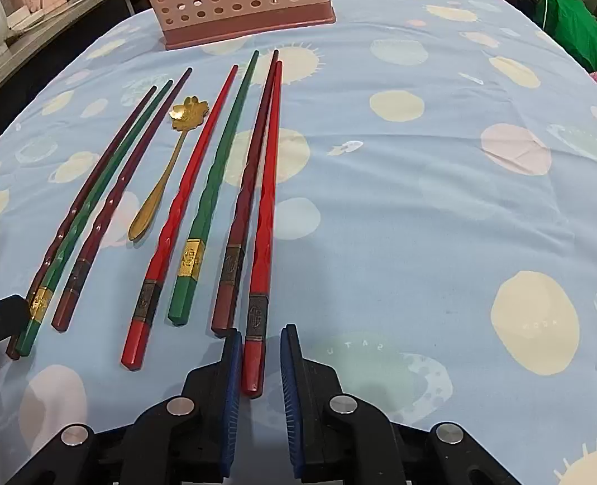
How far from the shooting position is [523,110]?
19.1 centimetres

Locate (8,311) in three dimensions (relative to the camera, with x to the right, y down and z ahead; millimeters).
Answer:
(-136, 32, 119)

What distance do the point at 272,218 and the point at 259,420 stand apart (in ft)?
0.288

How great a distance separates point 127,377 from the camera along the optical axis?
12.3 centimetres

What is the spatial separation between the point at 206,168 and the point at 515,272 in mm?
167

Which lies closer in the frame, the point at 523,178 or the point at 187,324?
the point at 187,324

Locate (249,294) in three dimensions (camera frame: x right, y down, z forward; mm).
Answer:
(-19, 21, 136)

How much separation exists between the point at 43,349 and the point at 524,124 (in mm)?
309

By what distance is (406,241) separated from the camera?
0.146 m

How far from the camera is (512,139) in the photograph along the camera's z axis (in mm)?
175

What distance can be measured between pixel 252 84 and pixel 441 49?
16.3 centimetres

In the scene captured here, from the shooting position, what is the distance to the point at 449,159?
6.71 inches

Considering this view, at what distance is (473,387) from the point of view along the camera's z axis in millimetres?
107

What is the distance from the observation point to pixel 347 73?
228 mm

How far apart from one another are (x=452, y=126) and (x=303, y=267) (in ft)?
0.420

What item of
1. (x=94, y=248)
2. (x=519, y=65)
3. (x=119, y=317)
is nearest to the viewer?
(x=119, y=317)

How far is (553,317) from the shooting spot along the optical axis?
0.116 m

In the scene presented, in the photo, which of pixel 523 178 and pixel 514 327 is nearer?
pixel 514 327

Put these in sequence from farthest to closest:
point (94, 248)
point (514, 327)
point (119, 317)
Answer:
point (94, 248), point (119, 317), point (514, 327)

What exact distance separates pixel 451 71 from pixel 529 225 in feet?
0.470

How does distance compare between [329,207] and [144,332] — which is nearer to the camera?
[144,332]

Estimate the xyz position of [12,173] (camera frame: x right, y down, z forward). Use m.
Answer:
(-0.259, -0.067, 0.232)

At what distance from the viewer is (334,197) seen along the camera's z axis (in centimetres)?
16.4
